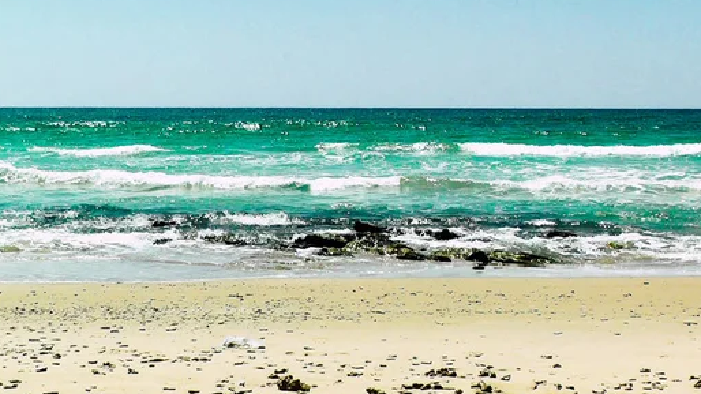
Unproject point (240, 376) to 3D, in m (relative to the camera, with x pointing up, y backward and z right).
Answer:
(-1.30, -5.31, -0.79)

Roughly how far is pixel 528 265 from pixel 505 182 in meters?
11.7

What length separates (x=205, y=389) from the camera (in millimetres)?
5014

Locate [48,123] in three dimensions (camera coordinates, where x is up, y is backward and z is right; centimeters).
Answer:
(619, -6150, -2536)

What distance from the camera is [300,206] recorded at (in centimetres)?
1848

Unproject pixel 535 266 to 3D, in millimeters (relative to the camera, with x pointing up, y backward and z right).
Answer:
(-1093, -11426, 2905)

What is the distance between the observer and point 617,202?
18559mm

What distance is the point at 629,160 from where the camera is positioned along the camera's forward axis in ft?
102

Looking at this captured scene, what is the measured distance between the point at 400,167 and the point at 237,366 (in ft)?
74.7

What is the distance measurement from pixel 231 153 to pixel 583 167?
16099 mm

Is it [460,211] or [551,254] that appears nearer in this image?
[551,254]

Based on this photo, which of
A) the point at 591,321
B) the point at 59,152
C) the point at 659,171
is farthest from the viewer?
the point at 59,152

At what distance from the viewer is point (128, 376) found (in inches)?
209

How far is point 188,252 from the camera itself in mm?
12463

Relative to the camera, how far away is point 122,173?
25.4m

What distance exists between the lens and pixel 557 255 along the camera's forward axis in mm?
12213

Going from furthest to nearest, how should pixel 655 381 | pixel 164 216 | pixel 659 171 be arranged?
pixel 659 171
pixel 164 216
pixel 655 381

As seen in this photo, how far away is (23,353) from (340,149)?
30.6 meters

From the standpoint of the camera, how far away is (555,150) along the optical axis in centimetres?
3561

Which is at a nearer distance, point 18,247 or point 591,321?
point 591,321

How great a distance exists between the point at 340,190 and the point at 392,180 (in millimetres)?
2109

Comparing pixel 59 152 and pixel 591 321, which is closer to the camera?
pixel 591 321

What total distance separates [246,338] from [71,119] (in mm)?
74631
